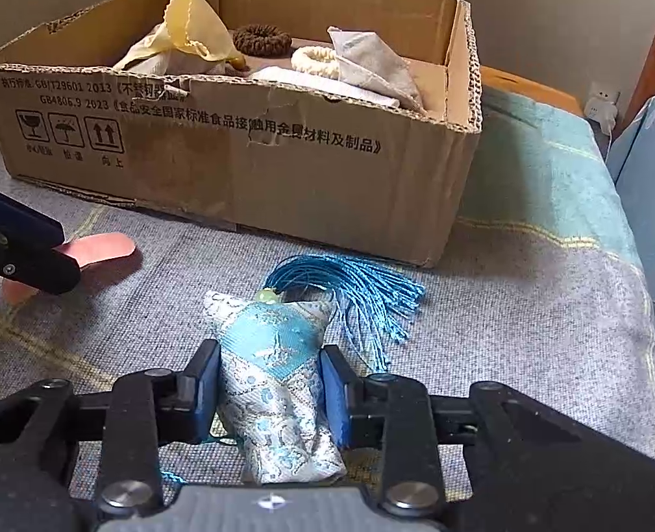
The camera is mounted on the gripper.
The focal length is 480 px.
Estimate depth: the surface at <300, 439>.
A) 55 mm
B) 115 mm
B
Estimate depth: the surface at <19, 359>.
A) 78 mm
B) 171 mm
B
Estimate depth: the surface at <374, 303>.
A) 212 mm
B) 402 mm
A
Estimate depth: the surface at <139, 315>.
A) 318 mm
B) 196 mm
B
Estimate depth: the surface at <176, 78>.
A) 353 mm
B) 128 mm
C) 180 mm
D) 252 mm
C
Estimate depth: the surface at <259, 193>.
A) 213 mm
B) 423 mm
A
